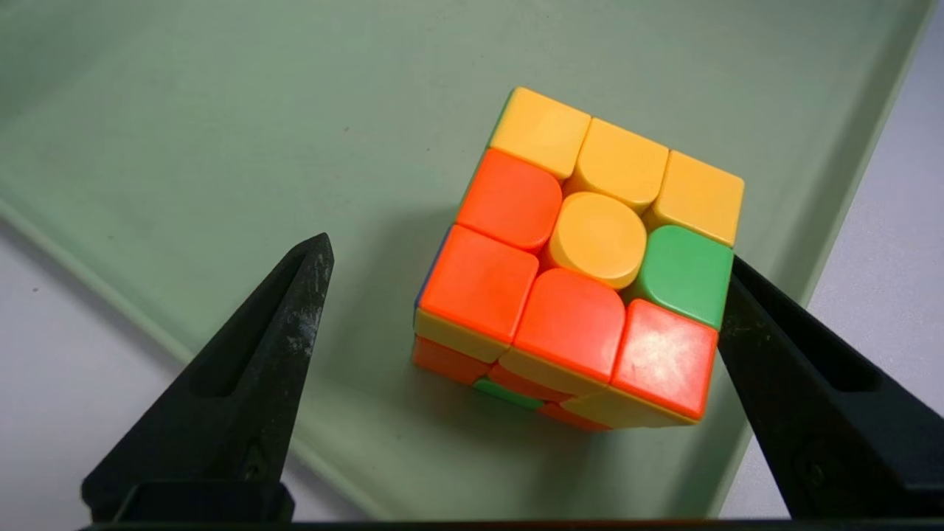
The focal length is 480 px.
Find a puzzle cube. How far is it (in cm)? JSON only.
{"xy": [582, 266], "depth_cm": 8.9}
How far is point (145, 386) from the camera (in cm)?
12.4
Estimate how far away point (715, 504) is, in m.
0.12
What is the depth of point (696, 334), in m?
0.09
